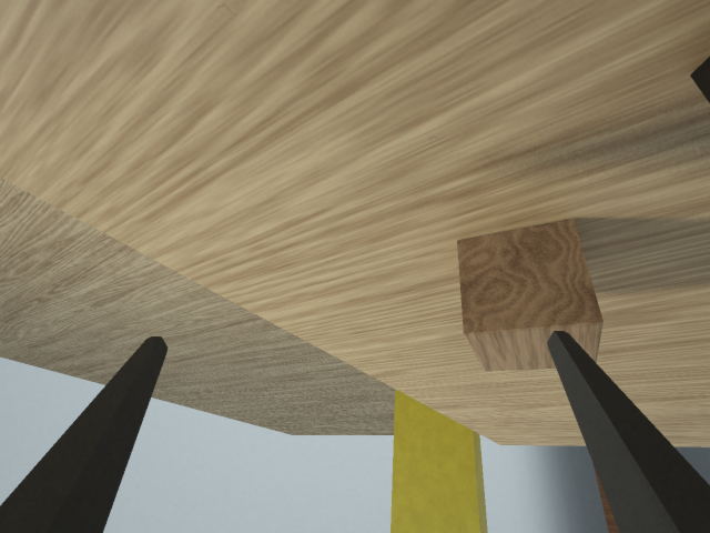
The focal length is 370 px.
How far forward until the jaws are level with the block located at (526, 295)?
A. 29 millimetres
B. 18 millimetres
A

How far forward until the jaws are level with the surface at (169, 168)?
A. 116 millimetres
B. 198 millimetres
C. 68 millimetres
C

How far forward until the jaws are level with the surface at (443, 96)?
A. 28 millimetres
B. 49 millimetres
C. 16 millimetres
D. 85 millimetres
B

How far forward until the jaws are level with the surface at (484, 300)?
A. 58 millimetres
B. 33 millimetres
B

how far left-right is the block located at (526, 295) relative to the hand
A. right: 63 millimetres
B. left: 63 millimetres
A

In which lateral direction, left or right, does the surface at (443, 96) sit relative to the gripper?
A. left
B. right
B

